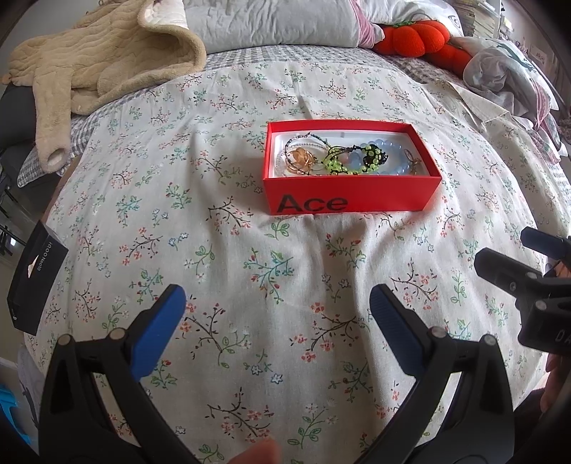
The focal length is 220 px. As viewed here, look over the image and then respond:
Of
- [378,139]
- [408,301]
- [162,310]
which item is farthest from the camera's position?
[378,139]

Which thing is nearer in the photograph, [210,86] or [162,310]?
[162,310]

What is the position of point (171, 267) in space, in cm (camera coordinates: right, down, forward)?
(-10.8, 4.4, 20.7)

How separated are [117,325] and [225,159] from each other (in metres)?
0.246

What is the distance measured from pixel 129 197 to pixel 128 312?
6.45 inches

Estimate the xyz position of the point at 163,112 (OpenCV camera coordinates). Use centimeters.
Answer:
(-25.1, -25.0, 40.0)

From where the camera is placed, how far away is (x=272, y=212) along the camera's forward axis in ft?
0.761

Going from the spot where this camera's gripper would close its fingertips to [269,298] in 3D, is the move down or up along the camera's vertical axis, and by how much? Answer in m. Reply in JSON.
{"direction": "down", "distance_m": 0.030}

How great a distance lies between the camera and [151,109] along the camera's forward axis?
0.399m

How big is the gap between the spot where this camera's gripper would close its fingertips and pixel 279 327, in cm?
6.7

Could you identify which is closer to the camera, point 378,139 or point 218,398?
point 218,398

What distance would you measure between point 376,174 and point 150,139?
0.382m

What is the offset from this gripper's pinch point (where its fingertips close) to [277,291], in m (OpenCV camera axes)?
(0.001, 0.025, 0.060)

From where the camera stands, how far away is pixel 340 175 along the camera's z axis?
0.595 ft

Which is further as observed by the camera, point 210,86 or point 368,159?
point 210,86

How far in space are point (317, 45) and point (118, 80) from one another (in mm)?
697

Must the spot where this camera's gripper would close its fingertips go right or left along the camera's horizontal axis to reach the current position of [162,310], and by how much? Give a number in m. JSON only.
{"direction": "left", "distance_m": 0.049}

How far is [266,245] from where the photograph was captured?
210mm

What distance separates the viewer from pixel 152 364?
0.064 m

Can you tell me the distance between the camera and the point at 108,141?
39.8 cm

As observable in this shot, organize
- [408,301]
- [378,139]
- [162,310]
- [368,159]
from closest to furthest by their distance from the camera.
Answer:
1. [162,310]
2. [408,301]
3. [368,159]
4. [378,139]

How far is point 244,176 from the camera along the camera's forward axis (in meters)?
0.262

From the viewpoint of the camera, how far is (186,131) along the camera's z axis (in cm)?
33.6

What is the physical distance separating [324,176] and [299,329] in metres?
0.132

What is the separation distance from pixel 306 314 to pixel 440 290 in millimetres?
137

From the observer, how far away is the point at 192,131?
0.330m

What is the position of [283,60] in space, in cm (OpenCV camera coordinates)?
(1.7, -38.9, 41.4)
